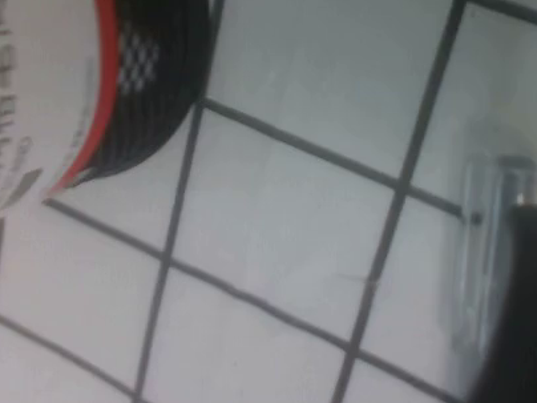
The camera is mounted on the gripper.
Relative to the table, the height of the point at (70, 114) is 4 cm.
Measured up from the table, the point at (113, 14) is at 3 cm.
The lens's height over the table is 14 cm.
